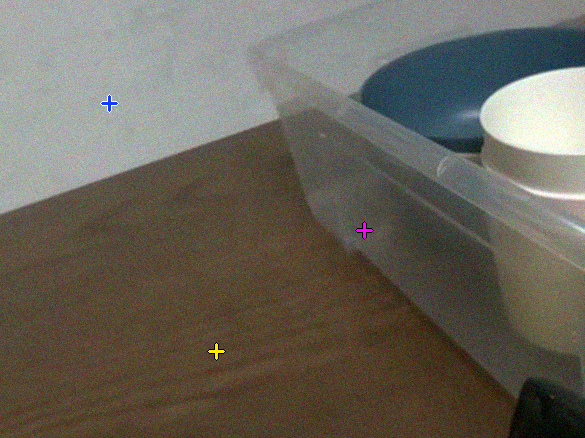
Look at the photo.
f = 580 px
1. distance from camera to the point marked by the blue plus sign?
In this image, the depth of the point marked by the blue plus sign is roughly 56 cm.
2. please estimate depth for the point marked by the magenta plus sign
The scene depth at the point marked by the magenta plus sign is 36 cm.
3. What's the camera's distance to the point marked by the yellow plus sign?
Along the camera's viewing axis, the point marked by the yellow plus sign is 35 cm out.
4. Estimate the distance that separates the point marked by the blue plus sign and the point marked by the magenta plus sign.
The distance of the point marked by the blue plus sign from the point marked by the magenta plus sign is about 33 cm.
